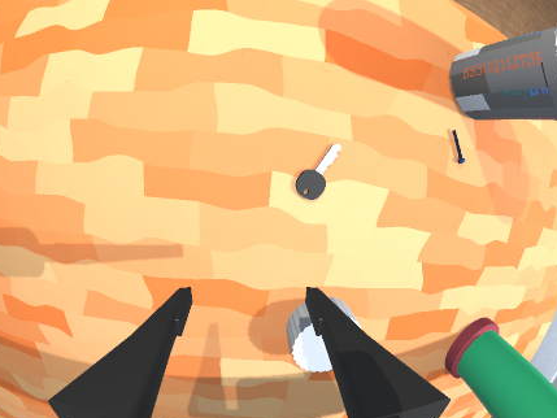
Seen from the camera, the key at pixel [316, 175] lies at a depth of 0.199 meters.
Seen from the camera, the cap at pixel [307, 340] lies at a depth of 0.196 meters.
Seen from the camera, the can at pixel [508, 88] lies at a depth of 0.140 meters.
Seen from the camera, the bolt at pixel [458, 149] lies at a depth of 0.211 meters.
